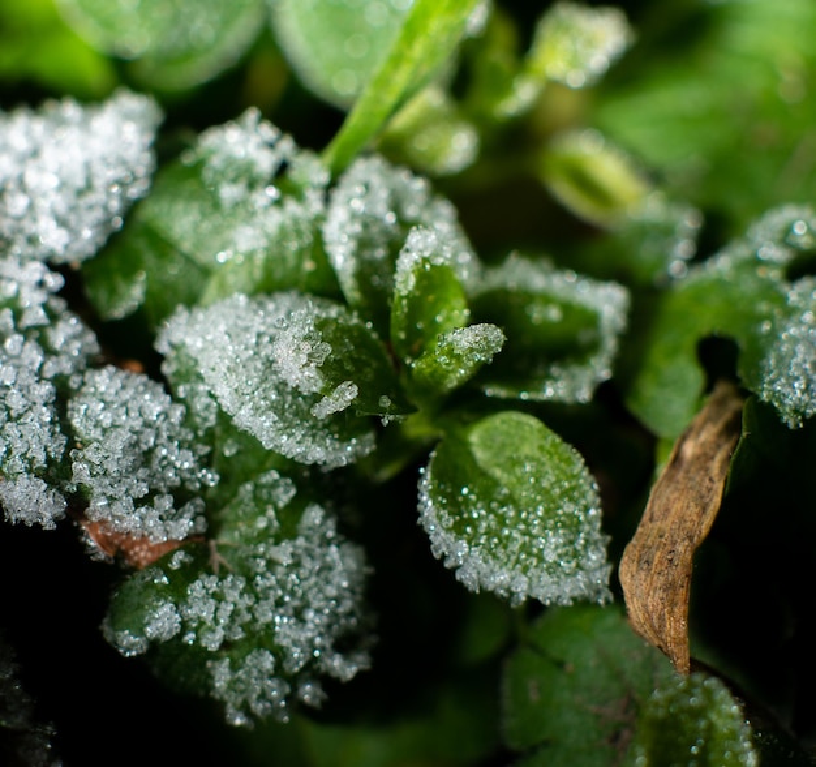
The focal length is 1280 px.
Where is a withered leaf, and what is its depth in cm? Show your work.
Pixel: (679, 526)
Edge pixels: (648, 641), (721, 382)
Span in the image = √((721 − 648)² + (641 − 382)²) = 269 px
Real span ≈ 1.5 cm
Depth = focal length × real span / span in the image = 1280 × 1.5 / 269 = 7.1 cm
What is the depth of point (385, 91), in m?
0.08
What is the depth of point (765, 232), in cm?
8.4
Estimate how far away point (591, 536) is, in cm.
7.0
